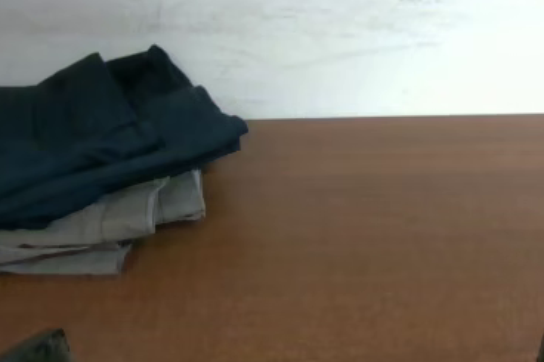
Which of these is nearer to the robot's fingertips: the grey garment at (76, 247) or the navy garment at (22, 149)?

the grey garment

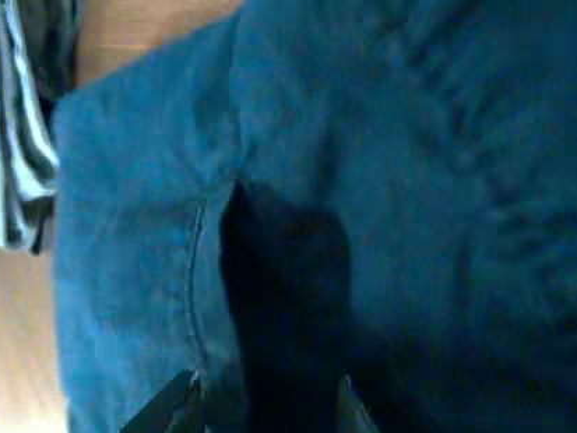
Which of these is nearer to the robot's fingertips: the navy garment at (390, 179) or the grey garment at (30, 6)?

the navy garment

